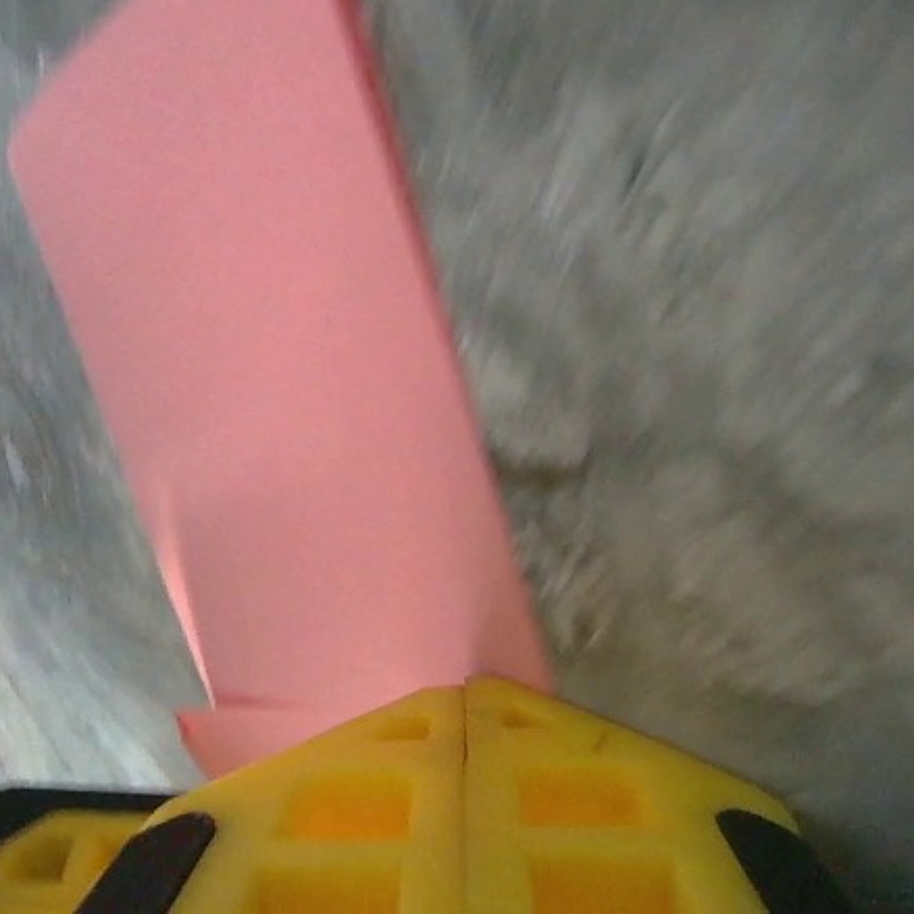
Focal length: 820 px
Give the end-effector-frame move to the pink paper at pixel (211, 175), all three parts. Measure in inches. 1.3 left, then 2.2 up, then 1.6 forward
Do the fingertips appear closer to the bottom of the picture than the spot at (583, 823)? no
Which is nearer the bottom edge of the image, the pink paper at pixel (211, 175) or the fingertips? the fingertips
